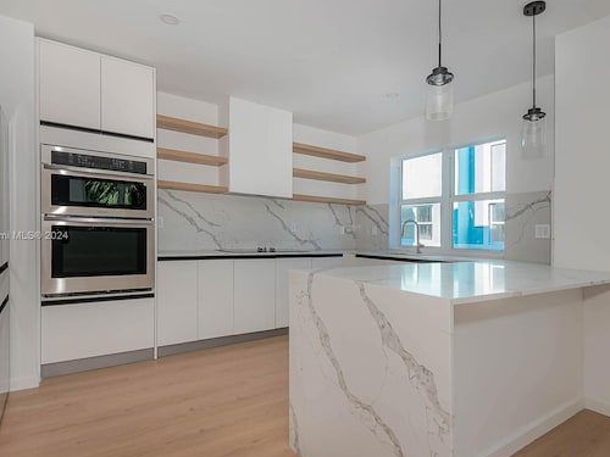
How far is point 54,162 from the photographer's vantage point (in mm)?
2547

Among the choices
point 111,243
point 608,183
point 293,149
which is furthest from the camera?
point 293,149

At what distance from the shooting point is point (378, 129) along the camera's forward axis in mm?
4652

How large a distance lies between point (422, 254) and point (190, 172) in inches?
101

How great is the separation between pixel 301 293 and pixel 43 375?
2160 mm

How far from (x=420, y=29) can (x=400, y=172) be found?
225cm

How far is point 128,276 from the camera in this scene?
9.34 feet

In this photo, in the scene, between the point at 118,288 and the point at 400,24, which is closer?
the point at 400,24

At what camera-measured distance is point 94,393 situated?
2352 mm

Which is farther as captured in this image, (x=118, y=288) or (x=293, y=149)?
(x=293, y=149)

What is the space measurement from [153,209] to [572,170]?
3000 mm

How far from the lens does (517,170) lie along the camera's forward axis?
325cm

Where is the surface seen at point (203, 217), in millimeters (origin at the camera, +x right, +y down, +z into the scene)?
(-1067, -113, 3840)

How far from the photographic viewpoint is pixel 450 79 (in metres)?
1.66

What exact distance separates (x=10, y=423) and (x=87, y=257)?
1.10 meters

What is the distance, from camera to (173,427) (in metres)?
1.93

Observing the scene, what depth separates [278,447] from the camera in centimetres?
175

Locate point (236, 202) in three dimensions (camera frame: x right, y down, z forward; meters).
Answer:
(-0.76, -0.28, 4.06)

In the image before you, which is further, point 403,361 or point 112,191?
point 112,191

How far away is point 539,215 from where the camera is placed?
306cm

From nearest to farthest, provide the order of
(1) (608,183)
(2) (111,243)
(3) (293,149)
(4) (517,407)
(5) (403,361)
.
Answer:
(5) (403,361)
(4) (517,407)
(1) (608,183)
(2) (111,243)
(3) (293,149)

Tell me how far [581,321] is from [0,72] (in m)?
4.03

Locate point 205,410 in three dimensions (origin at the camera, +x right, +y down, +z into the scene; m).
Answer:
(-0.59, 1.07, 2.13)
